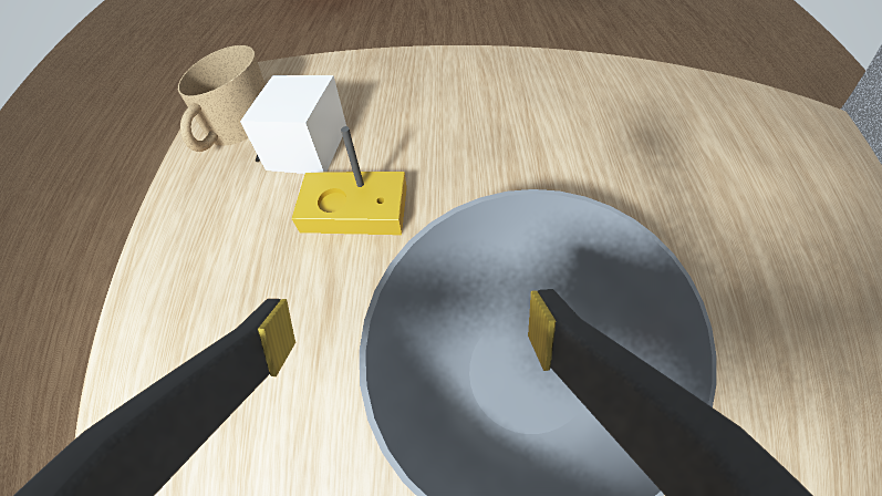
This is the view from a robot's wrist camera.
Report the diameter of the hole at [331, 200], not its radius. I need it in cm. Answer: 2.1
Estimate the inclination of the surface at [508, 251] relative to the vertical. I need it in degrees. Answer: 38
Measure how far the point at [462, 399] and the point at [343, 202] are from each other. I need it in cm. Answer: 15.1
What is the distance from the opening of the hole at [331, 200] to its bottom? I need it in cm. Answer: 0.5
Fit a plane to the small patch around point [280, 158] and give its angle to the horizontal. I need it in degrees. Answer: 90
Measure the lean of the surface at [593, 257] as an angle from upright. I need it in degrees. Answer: 36
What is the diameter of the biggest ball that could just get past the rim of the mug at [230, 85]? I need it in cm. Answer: 7.6
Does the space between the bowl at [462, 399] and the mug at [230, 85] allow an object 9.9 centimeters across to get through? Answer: yep
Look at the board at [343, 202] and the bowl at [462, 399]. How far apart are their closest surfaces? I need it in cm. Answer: 4.8
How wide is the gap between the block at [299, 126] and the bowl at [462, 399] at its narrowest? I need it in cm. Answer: 12.0
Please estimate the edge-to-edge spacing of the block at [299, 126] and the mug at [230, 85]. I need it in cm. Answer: 2.7
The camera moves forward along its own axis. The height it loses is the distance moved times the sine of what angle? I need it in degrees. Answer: 60
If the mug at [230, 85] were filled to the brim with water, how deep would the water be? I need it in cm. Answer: 5.9
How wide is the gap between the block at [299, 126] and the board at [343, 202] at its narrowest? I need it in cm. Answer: 1.2
